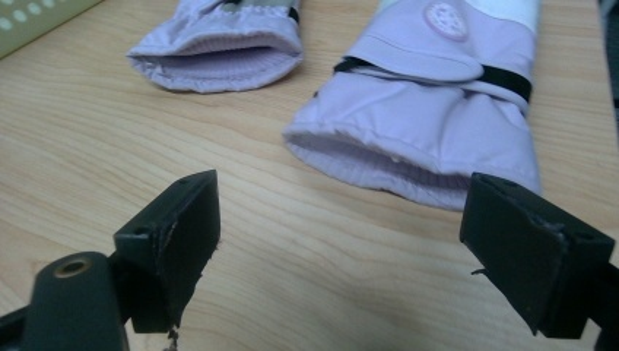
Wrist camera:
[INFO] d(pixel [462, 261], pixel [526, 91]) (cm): 9
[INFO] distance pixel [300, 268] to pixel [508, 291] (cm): 8
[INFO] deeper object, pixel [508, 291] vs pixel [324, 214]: pixel [324, 214]
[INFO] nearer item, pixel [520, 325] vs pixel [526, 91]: pixel [520, 325]
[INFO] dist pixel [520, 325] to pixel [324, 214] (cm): 9
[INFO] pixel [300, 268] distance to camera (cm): 14
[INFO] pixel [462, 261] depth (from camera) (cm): 13
